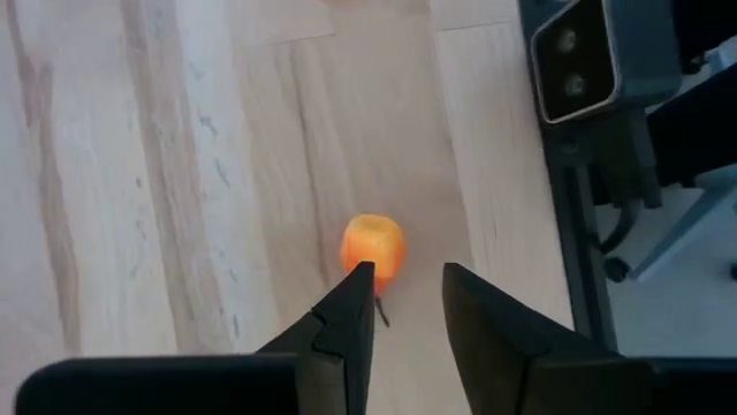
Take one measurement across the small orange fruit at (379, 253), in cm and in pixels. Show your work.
Physical size ≈ 2.6 cm
Endpoints: (347, 228), (399, 268)
Size in the image = √((399 − 347)² + (268 − 228)²) = 66 px
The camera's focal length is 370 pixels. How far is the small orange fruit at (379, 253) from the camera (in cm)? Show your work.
Depth = focal length × physical size / size in the image = 370 × 2.6 / 66 = 14.6 cm
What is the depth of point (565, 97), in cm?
15.6
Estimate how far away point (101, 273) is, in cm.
16.1
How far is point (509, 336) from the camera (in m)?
0.064
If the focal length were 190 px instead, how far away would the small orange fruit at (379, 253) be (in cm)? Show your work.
Depth = focal length × physical size / size in the image = 190 × 2.6 / 66 = 7.5 cm
